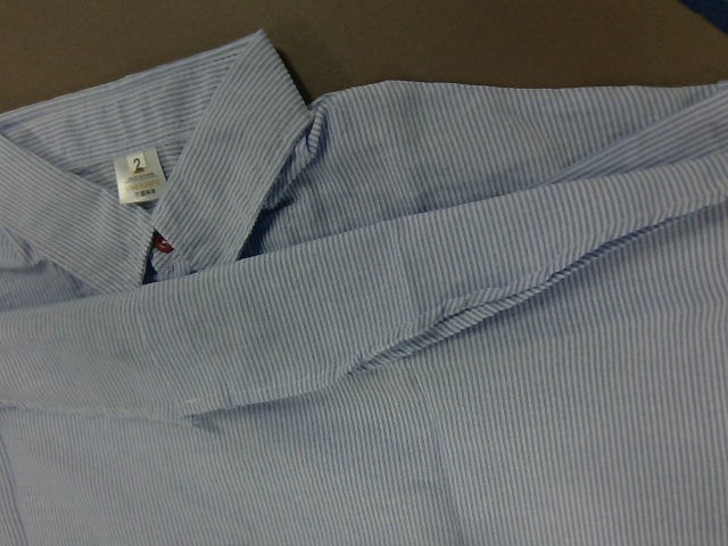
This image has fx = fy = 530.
Estimate depth: the spot at (266,449). Give it in mm.

281 mm

What distance is the spot at (155,398) from the camera at? Give it in mm.

290 mm

Camera-wise, the spot at (214,192) or the spot at (532,190), which is closer?

the spot at (532,190)

i need the depth for the spot at (489,453)
Give it in mm.

261 mm

the camera and the spot at (487,163) more than 400 mm apart?

nope

Less than 100 mm between the lens and the spot at (687,140)?

nope

